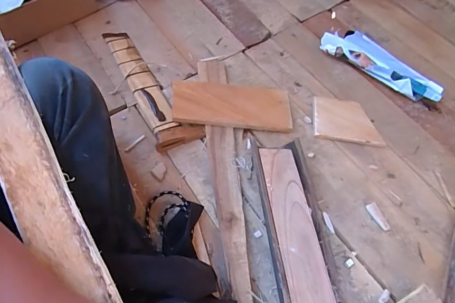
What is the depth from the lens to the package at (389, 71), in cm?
73.0
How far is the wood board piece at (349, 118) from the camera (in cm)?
66.7
